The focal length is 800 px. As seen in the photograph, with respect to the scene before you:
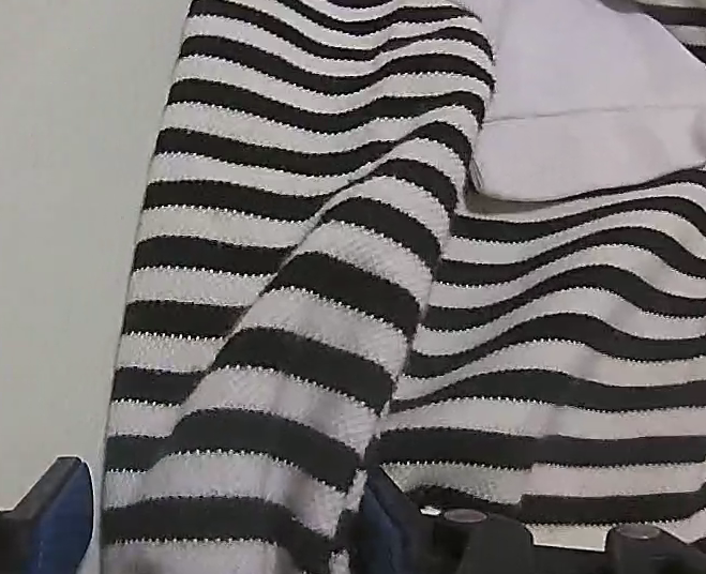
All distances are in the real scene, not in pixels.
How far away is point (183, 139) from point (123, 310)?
4.6 centimetres

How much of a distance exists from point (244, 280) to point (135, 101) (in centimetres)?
6.7

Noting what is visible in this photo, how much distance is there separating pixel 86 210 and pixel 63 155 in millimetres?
18

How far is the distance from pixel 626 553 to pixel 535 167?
0.140 metres

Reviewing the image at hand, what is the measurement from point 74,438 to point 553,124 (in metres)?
0.155

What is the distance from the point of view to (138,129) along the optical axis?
204 mm

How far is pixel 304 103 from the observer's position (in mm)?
206

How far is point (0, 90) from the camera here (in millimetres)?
195

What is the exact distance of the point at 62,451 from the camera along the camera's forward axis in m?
0.164

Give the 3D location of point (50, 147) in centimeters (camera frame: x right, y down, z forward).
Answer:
(-7.8, -3.7, 19.4)

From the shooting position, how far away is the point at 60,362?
172 millimetres

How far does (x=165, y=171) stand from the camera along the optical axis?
0.191 meters

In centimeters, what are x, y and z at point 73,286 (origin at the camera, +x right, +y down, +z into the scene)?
(-6.6, 0.0, 18.0)

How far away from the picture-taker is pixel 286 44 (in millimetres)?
213

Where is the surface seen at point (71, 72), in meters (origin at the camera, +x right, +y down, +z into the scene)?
(-0.077, -0.060, 0.205)

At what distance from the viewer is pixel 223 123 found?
197 mm

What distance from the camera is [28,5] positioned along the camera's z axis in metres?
0.210
